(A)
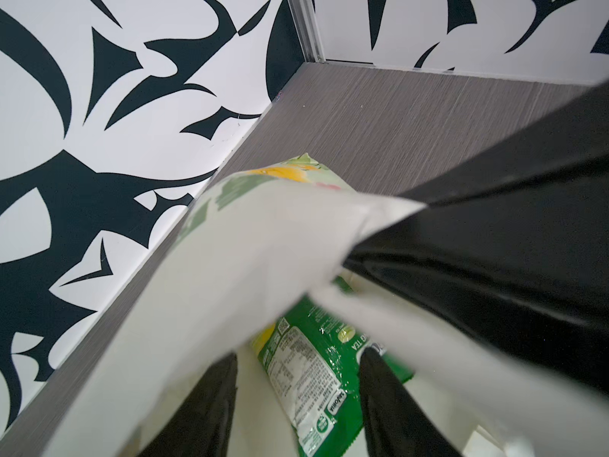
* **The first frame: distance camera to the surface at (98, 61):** 0.321 metres
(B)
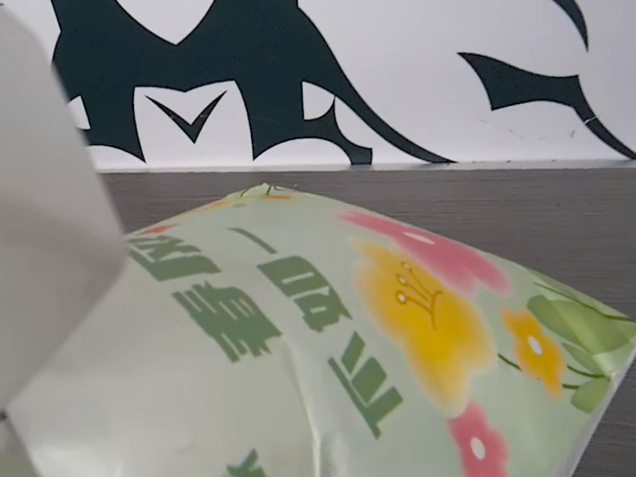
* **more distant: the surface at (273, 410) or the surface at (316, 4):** The surface at (316, 4)
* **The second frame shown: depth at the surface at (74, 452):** 0.079 metres
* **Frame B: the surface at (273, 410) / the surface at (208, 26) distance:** 0.450 metres
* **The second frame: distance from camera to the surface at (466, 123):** 0.537 metres
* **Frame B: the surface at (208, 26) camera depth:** 0.491 metres
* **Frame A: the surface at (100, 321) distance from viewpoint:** 0.397 metres
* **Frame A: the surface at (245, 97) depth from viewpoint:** 0.509 metres
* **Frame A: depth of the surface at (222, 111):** 0.483 metres
